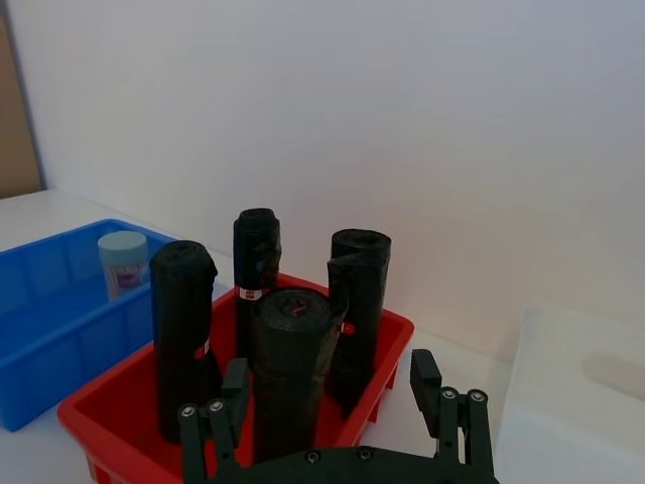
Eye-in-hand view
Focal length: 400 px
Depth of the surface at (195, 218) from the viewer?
The camera is 62.0 cm from the surface at (195, 218).
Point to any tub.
(123, 260)
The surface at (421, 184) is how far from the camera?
42.7 cm or so.
